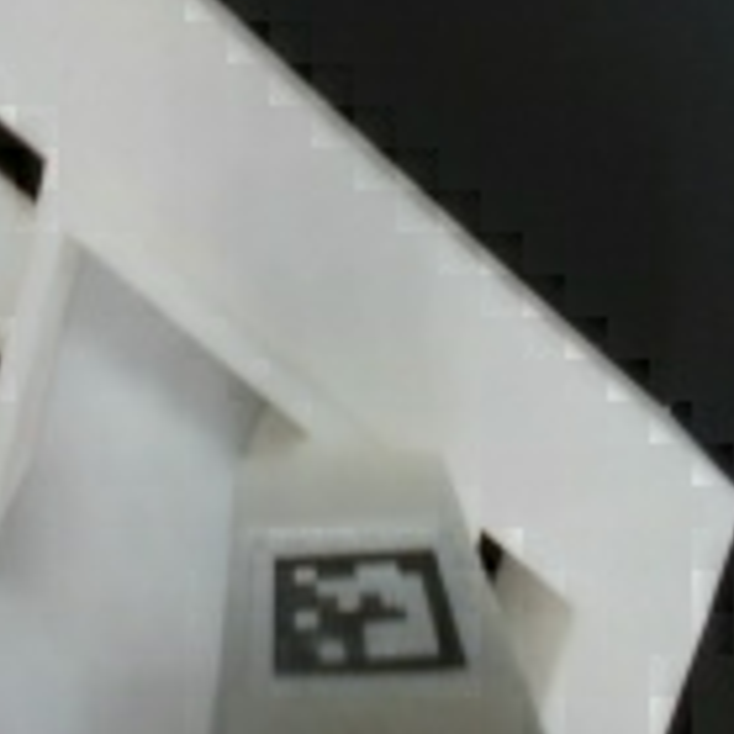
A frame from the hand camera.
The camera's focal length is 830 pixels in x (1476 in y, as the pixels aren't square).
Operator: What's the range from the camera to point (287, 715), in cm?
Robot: 7.3
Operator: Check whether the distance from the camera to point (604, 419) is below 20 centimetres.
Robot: Yes.
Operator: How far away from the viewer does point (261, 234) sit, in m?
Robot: 0.121
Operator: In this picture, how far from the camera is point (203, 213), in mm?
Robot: 120
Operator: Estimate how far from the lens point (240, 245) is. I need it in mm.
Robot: 121
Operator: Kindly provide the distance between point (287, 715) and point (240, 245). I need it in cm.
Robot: 5.7
